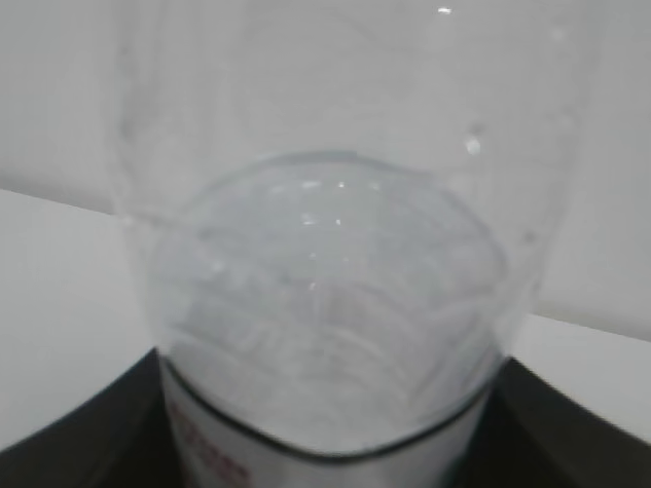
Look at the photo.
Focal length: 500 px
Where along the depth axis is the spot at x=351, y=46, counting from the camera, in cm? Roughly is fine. 30 centimetres
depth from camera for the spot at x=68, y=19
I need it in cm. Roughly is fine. 32 centimetres
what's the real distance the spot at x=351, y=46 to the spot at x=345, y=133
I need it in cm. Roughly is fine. 5 centimetres
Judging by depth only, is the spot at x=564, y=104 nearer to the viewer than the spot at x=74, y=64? yes
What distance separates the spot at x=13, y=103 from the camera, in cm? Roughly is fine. 37 centimetres
